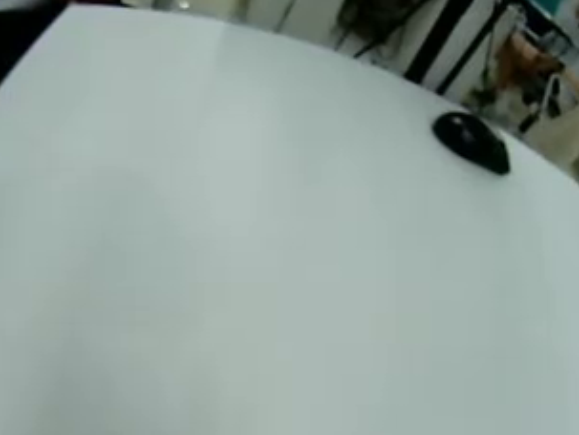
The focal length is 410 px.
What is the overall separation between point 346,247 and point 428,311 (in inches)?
2.93

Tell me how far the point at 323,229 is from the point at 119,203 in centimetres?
13.5

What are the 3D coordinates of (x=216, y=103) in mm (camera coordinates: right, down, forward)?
(-55, -95, 321)

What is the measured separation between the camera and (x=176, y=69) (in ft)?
1.103

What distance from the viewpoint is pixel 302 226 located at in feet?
0.896

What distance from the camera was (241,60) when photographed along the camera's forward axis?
0.372 meters

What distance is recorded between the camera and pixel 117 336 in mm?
190

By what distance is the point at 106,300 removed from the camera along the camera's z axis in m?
0.199

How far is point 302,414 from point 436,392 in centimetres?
9.9

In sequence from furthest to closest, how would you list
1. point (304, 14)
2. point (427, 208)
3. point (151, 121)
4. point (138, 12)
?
point (304, 14)
point (138, 12)
point (427, 208)
point (151, 121)

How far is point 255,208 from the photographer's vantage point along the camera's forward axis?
0.880 feet

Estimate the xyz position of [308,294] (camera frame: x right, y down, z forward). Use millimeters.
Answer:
(12, 46, 244)

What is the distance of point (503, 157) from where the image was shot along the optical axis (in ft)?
1.329

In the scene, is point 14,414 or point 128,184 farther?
point 128,184

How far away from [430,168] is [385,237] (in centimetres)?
11.7

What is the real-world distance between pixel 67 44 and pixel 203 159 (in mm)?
199

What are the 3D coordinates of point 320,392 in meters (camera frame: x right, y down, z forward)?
(0.020, 0.095, 0.210)

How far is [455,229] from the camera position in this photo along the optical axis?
0.333m

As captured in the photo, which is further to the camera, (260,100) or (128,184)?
(260,100)

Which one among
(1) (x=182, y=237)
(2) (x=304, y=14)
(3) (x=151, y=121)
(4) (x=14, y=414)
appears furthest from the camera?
(2) (x=304, y=14)

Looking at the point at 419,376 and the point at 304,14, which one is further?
the point at 304,14

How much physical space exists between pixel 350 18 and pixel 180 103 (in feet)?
6.679

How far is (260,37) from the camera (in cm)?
41.2
